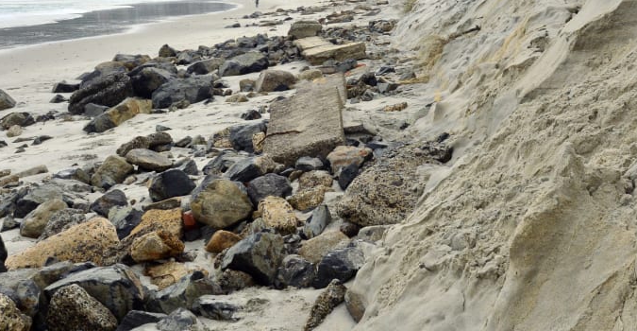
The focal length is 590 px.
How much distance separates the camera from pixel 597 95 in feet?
11.1

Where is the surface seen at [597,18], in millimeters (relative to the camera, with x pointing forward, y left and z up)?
(4126, -1880, 994)

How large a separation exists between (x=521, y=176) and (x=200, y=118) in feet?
20.5

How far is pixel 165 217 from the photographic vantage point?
468cm

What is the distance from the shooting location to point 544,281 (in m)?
2.26

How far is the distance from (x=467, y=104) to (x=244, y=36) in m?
14.7

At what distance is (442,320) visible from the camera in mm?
2539

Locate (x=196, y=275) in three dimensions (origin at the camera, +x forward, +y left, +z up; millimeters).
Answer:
(3712, 767, -690)

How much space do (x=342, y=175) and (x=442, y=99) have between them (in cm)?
204

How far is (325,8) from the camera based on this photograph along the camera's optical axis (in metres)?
30.7

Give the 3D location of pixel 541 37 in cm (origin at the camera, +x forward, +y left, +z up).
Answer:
(555, -203, 117)

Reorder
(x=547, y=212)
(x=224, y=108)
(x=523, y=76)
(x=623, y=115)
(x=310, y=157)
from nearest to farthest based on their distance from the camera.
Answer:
(x=547, y=212) < (x=623, y=115) < (x=523, y=76) < (x=310, y=157) < (x=224, y=108)

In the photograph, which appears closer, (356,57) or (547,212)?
(547,212)

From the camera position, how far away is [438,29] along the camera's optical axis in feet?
38.1

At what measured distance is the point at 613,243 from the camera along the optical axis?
2.18 m

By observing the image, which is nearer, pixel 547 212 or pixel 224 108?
pixel 547 212

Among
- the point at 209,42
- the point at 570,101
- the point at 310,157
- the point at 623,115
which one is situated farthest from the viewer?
the point at 209,42

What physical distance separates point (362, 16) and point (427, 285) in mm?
20945

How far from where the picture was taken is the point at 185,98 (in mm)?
9765

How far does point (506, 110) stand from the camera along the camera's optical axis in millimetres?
4568

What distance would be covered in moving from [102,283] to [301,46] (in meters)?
10.6

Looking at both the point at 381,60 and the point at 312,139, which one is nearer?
the point at 312,139

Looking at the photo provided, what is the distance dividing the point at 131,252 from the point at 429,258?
2.34 meters
